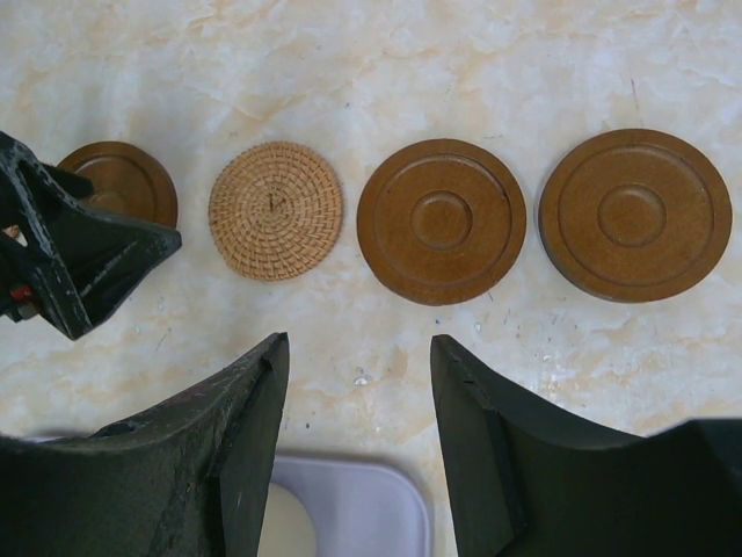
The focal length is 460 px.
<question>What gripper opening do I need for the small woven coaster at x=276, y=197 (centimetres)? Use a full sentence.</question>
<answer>The small woven coaster at x=276, y=197 has a width of 9.7 cm.</answer>
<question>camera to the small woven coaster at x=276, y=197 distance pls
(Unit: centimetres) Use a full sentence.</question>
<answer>The small woven coaster at x=276, y=197 sits 31.6 cm from the camera.</answer>
